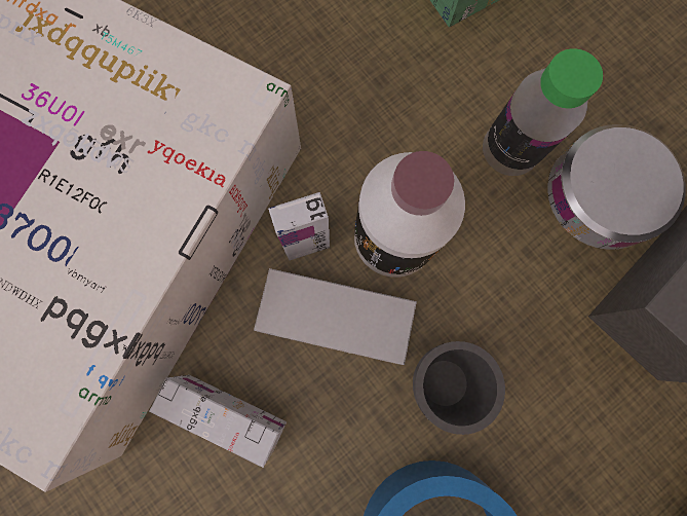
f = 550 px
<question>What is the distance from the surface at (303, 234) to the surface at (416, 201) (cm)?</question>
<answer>8.9 cm</answer>
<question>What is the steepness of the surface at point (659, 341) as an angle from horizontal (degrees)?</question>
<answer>90°</answer>
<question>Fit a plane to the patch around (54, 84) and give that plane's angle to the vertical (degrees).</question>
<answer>90°</answer>
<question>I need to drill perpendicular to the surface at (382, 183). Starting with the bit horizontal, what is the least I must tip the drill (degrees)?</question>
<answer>33°</answer>
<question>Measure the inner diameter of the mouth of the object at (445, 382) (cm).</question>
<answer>4.4 cm</answer>
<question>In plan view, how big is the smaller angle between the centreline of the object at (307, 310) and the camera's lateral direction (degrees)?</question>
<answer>13°</answer>
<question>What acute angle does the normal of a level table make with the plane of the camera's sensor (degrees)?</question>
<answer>80°</answer>
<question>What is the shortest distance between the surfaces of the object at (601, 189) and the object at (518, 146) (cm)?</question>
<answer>1.0 cm</answer>
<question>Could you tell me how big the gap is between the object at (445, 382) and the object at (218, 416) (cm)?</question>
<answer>8.4 cm</answer>
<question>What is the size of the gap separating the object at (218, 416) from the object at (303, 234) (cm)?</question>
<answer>10.1 cm</answer>
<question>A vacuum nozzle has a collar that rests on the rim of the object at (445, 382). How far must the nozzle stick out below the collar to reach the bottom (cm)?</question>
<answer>4.7 cm</answer>
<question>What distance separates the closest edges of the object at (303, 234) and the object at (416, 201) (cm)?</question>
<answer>1.8 cm</answer>
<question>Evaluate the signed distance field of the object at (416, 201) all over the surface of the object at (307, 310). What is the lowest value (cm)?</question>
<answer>1.7 cm</answer>
